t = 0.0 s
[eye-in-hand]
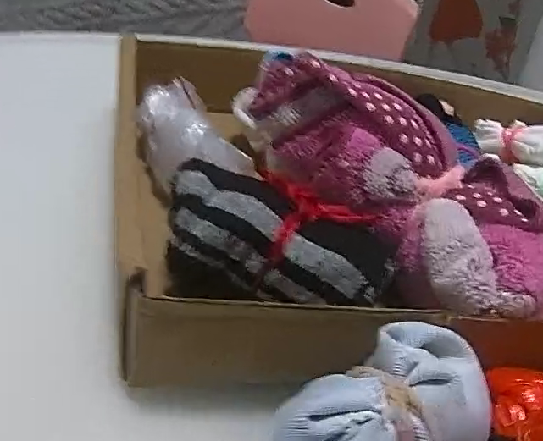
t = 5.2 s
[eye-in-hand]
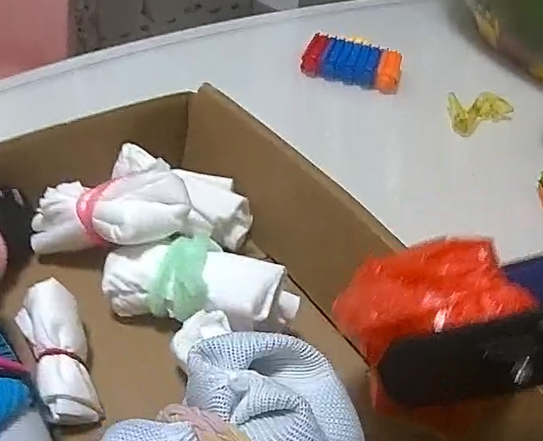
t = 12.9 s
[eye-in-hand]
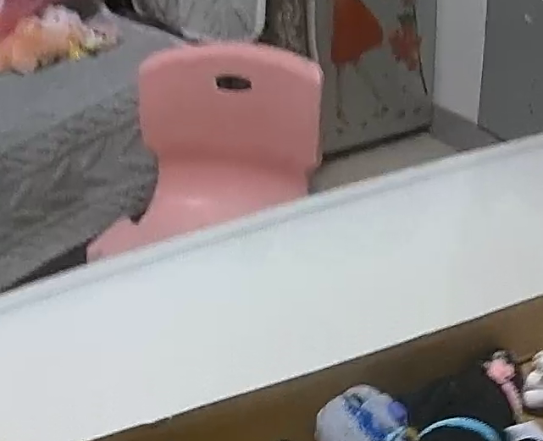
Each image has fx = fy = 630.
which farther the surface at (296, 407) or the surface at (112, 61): surface at (112, 61)
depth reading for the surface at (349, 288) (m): 0.39
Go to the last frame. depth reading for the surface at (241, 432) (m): 0.25
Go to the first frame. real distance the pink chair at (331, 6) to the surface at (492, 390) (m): 0.83
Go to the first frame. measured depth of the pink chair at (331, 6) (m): 0.93
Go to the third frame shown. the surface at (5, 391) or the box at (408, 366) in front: box at (408, 366)
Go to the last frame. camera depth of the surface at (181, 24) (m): 1.12
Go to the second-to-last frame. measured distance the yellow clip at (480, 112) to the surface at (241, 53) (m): 0.17
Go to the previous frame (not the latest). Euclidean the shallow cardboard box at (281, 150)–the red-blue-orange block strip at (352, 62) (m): 0.18
